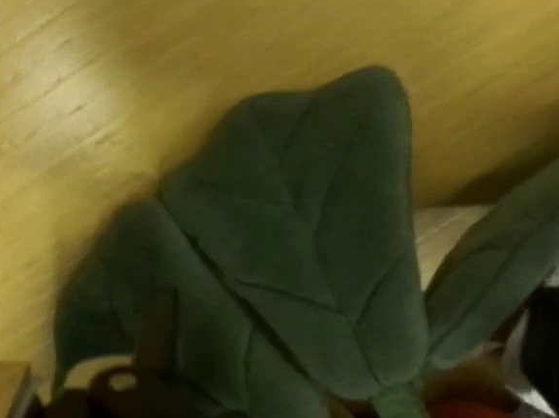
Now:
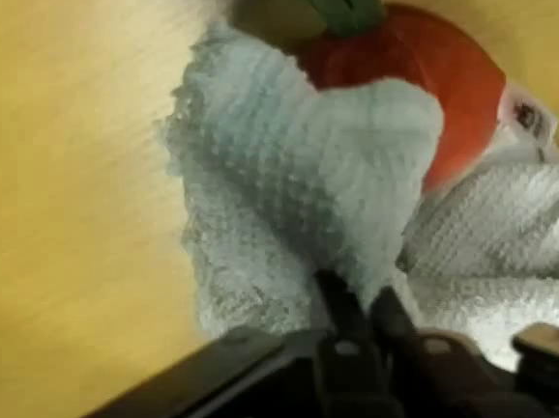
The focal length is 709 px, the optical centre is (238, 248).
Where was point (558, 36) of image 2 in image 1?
out of view
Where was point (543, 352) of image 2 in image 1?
on the gripper
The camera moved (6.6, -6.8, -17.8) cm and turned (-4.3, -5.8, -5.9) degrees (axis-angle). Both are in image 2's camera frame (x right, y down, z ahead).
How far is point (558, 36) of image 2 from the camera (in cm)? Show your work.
In image 1: out of view, so can't triangulate
Depth by eye ≈ 30.5 cm
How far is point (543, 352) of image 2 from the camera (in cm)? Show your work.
In image 1: it moves with the camera, so can't triangulate
Depth by eye ≈ 12.6 cm
